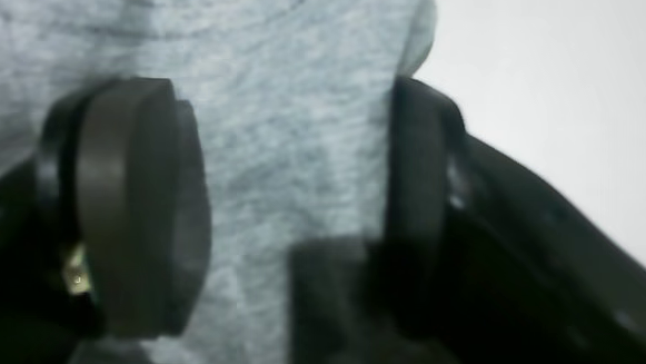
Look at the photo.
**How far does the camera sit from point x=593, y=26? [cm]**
13.5 cm from the camera.

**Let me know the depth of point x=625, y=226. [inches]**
That's 5.2 in.

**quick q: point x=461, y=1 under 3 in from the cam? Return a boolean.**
False

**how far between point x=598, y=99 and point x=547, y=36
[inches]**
Around 0.7 in.

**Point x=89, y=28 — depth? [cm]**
Estimated at 11.2 cm.

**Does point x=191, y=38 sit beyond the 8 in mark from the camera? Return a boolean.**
False

